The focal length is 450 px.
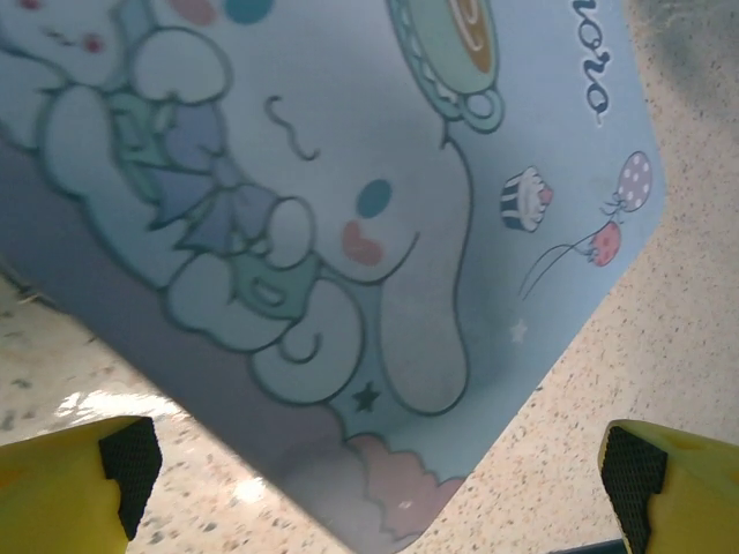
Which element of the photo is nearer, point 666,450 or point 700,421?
point 666,450

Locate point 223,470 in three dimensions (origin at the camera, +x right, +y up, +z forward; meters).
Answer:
(-0.050, -0.066, 0.152)

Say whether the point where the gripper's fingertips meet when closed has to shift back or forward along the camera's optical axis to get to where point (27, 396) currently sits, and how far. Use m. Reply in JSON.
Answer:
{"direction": "forward", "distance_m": 0.026}

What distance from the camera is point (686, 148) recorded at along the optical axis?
28.4 cm

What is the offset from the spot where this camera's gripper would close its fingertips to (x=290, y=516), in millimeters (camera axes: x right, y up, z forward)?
(-31, -56, 75)

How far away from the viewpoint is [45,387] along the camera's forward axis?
0.121 metres

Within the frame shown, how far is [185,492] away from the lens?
0.479ft

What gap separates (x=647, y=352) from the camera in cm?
29.7

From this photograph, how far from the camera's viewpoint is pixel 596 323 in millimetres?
259

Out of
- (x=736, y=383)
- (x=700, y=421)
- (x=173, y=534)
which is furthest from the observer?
(x=736, y=383)

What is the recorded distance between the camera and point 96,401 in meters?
0.128

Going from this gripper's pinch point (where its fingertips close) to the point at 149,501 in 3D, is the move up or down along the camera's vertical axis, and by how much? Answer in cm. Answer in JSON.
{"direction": "down", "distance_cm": 3.7}

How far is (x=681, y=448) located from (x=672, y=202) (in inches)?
10.36

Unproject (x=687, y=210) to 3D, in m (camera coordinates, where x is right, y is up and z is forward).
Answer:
(0.213, 0.044, 0.297)

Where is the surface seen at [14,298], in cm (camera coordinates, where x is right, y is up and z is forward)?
(-9.2, -0.6, 11.5)

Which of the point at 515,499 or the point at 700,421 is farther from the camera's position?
the point at 700,421

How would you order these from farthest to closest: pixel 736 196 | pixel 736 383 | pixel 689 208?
pixel 736 383
pixel 736 196
pixel 689 208

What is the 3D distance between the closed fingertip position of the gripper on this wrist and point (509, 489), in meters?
0.182

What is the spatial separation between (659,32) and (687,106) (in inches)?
2.15

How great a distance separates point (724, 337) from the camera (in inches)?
14.27

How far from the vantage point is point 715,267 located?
33.3 centimetres

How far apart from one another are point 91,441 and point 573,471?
273 millimetres

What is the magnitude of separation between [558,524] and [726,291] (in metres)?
0.232

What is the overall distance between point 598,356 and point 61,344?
10.45 inches

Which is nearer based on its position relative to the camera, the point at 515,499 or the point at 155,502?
the point at 155,502

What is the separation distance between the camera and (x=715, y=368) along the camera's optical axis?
362 mm

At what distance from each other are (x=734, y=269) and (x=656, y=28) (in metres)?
0.214
